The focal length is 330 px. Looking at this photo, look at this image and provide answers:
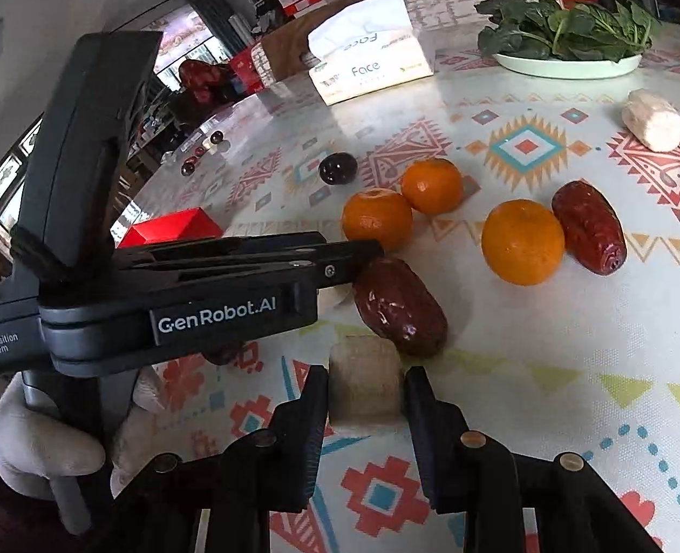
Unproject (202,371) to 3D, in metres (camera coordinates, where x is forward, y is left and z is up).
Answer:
(0.200, 0.092, -0.061)

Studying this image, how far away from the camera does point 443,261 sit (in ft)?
0.52

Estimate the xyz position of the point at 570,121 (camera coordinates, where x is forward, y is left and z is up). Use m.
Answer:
(0.172, -0.158, 0.111)

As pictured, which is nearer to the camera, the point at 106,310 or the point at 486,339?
the point at 106,310

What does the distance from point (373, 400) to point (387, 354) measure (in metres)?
0.02

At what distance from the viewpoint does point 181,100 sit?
3010 millimetres

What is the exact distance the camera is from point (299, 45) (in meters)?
0.80

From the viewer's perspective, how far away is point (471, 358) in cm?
12.2

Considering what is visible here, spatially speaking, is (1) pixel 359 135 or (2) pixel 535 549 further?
(1) pixel 359 135

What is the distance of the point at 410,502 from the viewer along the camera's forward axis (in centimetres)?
9.9

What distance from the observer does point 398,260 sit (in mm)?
139

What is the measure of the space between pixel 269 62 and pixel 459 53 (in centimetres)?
77.7

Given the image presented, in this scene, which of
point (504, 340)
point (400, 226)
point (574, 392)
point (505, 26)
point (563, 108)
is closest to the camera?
point (574, 392)

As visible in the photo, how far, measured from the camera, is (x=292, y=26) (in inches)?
30.21

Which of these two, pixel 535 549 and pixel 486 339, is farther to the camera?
pixel 486 339

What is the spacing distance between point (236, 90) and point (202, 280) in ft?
13.19

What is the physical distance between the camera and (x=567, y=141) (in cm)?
16.3

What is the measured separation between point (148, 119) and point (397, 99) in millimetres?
4131

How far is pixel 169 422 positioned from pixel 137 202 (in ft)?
2.42

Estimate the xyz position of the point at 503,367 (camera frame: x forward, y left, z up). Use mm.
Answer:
(113, -63, -35)

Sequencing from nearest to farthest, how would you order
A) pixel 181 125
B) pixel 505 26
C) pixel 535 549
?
pixel 535 549 < pixel 505 26 < pixel 181 125

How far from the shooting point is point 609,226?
9.8cm

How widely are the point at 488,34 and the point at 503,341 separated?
34.6 cm
